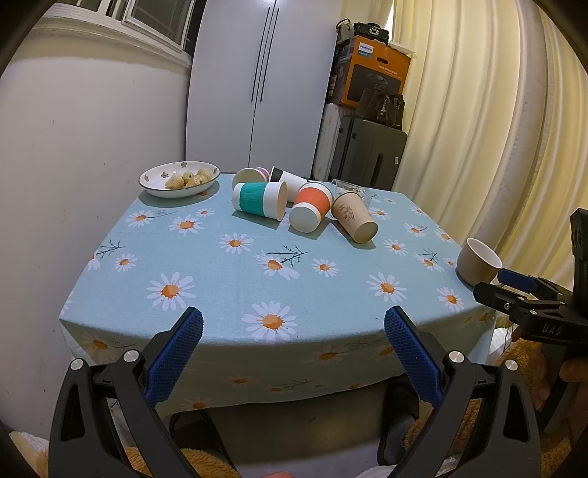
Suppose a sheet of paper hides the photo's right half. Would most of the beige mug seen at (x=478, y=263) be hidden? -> yes
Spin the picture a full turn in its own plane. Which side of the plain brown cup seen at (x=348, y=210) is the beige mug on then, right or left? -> right
